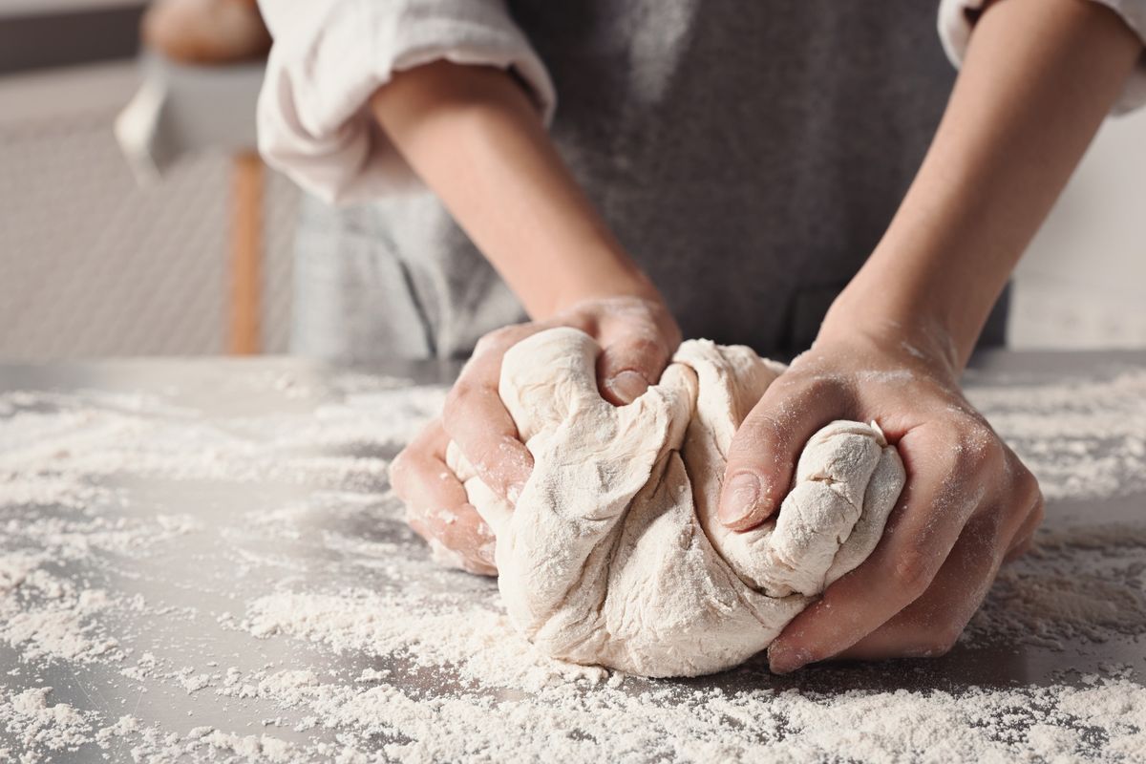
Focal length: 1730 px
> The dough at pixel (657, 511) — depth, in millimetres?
~755 millimetres
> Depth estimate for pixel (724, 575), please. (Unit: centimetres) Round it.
~74 centimetres
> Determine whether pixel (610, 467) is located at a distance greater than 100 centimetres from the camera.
no
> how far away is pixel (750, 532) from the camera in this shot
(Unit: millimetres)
~730 millimetres
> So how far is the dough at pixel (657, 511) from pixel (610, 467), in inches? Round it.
~1 inch
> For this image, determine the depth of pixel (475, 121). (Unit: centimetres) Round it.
~96 centimetres
